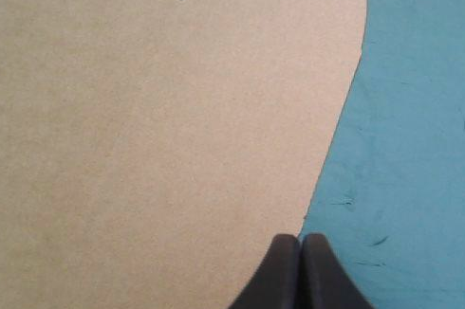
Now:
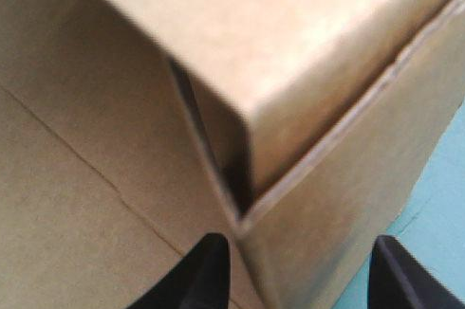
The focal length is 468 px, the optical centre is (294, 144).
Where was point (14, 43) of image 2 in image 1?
out of view
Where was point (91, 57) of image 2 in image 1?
out of view
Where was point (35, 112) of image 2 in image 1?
out of view
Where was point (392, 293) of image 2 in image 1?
on the gripper
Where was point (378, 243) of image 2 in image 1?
on the gripper
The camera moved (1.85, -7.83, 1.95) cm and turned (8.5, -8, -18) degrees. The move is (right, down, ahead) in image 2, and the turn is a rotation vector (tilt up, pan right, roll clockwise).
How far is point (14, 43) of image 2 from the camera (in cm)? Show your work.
Same point in image 1: out of view, so can't triangulate
Depth by eye: about 29.9 cm
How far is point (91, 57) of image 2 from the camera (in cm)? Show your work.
Same point in image 1: out of view, so can't triangulate
Depth by eye: about 29.2 cm
